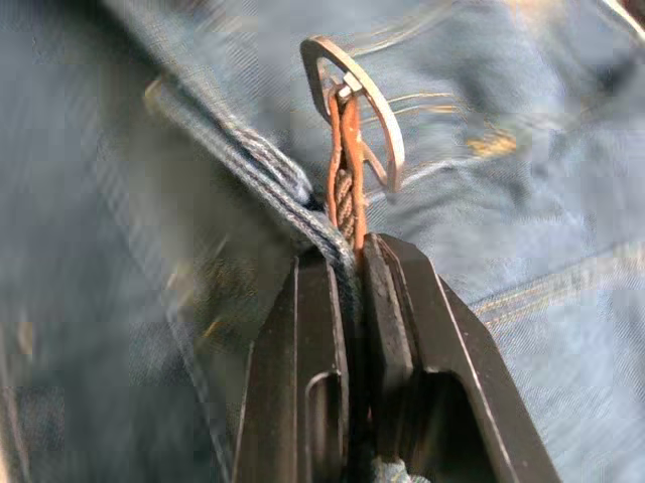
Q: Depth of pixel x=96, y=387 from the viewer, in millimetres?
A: 113 millimetres.
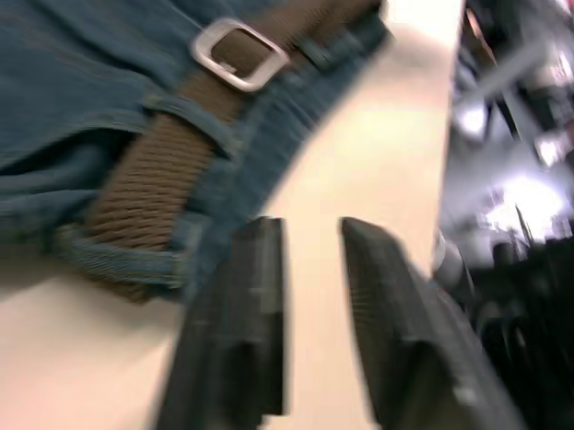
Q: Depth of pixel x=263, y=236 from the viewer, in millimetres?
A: 76 millimetres.
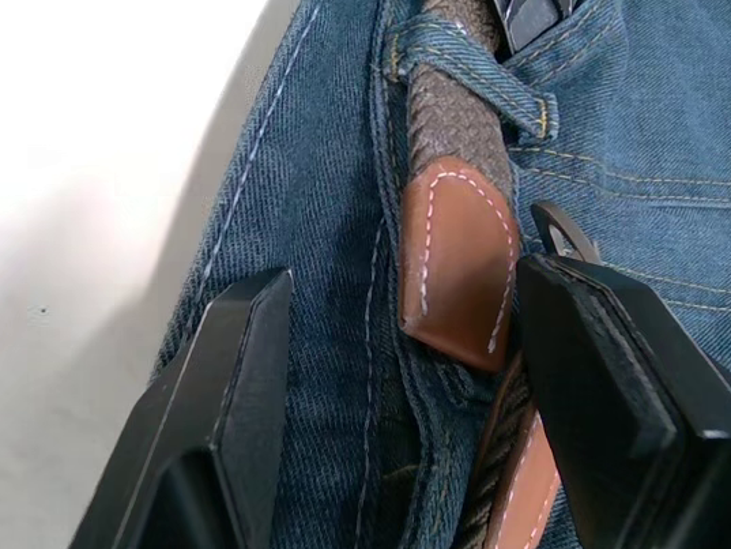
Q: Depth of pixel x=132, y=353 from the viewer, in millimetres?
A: 103 millimetres.
